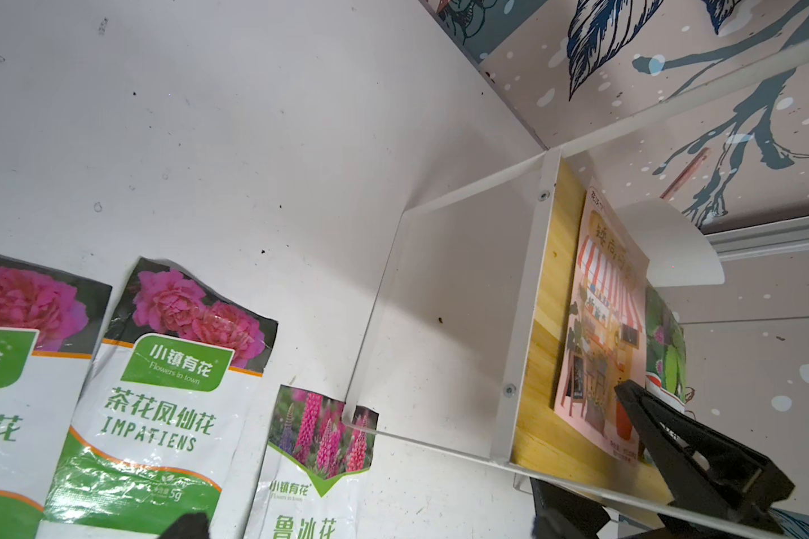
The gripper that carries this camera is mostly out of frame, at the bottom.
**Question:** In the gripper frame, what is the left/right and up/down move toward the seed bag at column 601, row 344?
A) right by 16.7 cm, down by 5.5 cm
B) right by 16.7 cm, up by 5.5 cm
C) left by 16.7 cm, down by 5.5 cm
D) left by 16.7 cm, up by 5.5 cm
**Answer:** A)

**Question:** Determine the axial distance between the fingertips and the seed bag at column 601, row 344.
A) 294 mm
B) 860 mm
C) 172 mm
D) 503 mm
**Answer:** C)

